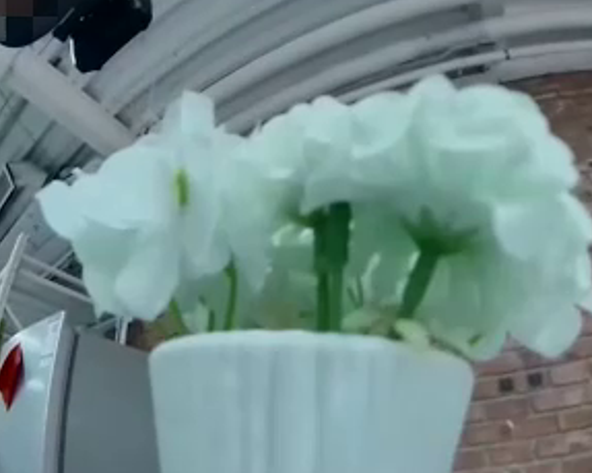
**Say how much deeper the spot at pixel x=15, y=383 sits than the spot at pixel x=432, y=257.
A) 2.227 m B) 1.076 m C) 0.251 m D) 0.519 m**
D

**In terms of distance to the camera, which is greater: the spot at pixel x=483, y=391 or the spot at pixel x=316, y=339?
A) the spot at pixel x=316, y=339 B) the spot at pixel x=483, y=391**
B

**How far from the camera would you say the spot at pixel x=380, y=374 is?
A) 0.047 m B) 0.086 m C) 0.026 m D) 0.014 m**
A

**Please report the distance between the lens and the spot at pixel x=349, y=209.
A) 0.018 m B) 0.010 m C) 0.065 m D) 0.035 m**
C

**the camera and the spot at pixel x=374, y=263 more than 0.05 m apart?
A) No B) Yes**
B

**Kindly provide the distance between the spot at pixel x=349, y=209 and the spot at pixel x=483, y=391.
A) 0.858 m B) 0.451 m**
A

